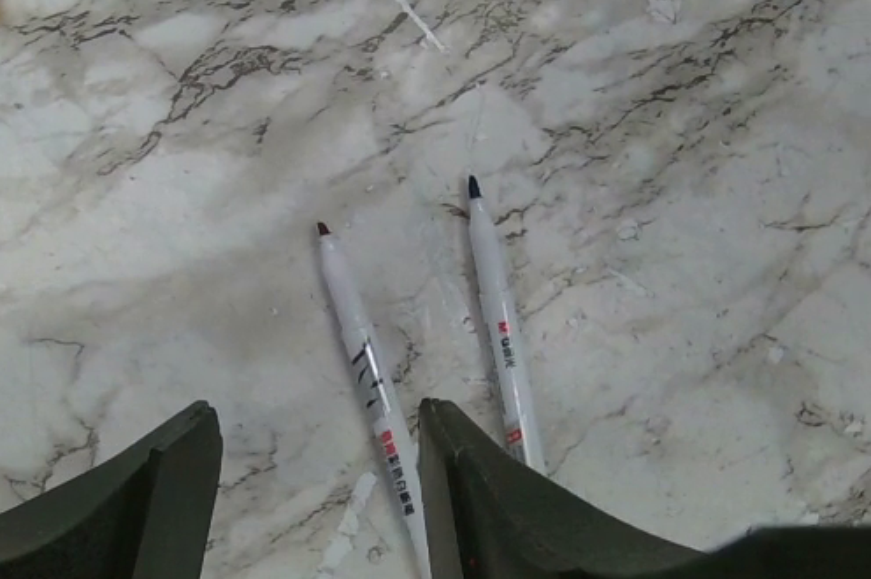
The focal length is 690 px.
Ignoring sideways offset, the silvery-white pen near (373, 379) is ahead of the fingertips along the gripper's axis by 4 cm.
To grasp the silvery-white pen near (373, 379), the jaws have to slide right.
